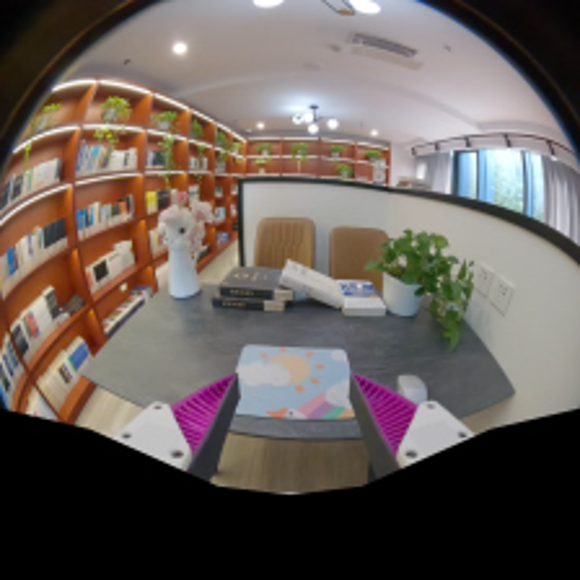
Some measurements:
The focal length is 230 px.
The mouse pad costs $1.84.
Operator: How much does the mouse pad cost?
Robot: $1.84
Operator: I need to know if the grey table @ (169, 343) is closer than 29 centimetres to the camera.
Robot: no
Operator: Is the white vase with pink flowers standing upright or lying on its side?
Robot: Standing upright
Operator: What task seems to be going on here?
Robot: A gripper seems to be picking up or placing a mat with a sun and cloud design at the edge of the desk.
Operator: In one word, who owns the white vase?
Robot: Unknown
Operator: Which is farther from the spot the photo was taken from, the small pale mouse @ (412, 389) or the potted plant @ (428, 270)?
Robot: the potted plant
